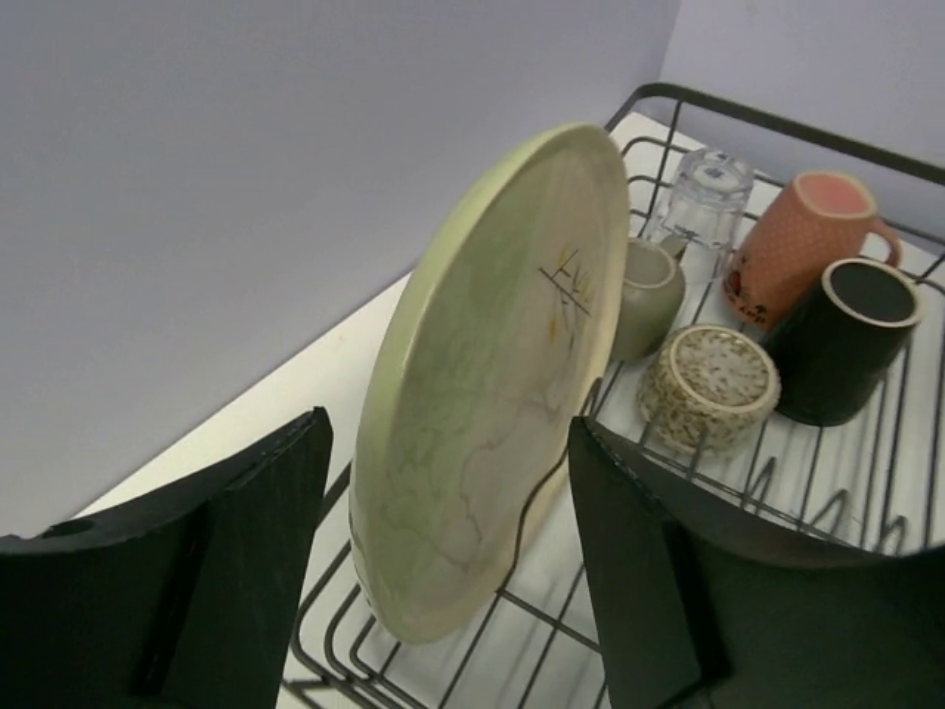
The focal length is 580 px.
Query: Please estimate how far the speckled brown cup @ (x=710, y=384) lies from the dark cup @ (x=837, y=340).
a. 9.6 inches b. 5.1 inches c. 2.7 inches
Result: c
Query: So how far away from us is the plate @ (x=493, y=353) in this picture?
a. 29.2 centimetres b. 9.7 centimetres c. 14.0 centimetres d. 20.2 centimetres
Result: d
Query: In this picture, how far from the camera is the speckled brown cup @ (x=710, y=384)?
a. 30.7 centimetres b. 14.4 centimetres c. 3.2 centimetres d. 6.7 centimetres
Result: a
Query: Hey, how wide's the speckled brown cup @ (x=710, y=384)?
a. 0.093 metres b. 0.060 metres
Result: b
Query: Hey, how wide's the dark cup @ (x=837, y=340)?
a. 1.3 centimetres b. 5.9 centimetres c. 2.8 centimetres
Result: b
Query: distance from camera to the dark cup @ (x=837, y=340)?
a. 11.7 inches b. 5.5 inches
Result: a
